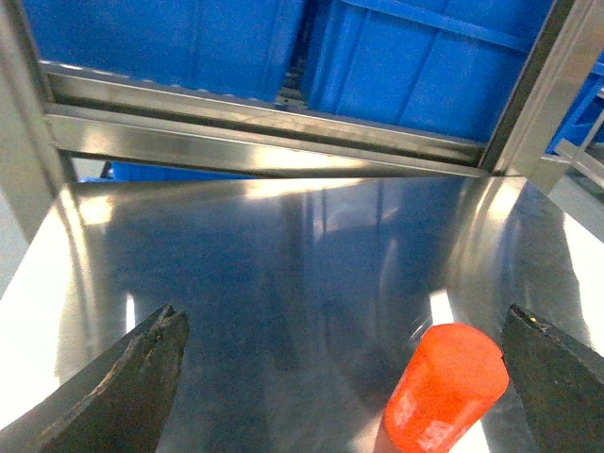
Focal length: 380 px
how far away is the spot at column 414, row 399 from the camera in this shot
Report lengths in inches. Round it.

I'd say 9 in.

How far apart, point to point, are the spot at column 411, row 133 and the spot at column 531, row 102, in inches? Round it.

6 in or so.

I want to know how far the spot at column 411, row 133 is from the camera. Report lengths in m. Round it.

It's roughly 0.56 m from the lens.

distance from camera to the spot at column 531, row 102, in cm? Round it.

Somewhere near 51 cm.

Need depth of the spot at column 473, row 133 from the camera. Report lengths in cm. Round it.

I'd estimate 59 cm.

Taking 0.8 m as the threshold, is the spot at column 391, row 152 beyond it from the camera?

nope

